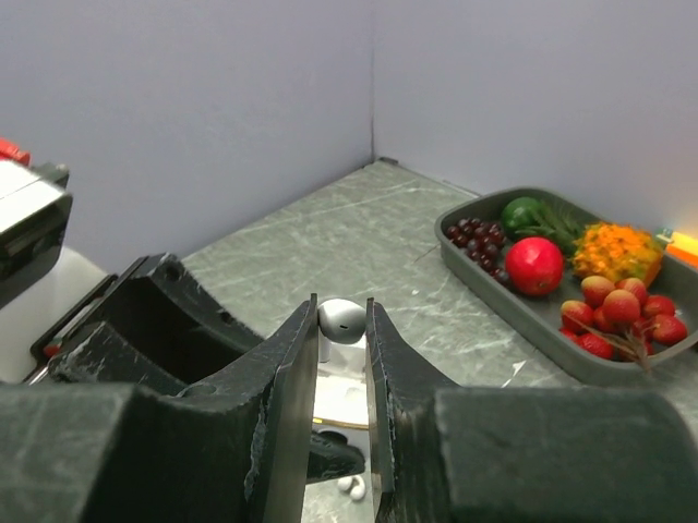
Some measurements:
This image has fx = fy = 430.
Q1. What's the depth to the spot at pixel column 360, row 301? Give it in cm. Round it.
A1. 63 centimetres from the camera.

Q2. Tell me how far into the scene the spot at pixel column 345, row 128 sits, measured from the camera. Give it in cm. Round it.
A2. Looks like 90 centimetres.

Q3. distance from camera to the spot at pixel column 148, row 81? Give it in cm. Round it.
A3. About 59 centimetres.

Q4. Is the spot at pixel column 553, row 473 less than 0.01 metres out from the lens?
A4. no

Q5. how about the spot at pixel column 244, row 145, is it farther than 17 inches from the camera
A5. yes

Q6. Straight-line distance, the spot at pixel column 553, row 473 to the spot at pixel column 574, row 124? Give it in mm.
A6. Just about 760 millimetres.

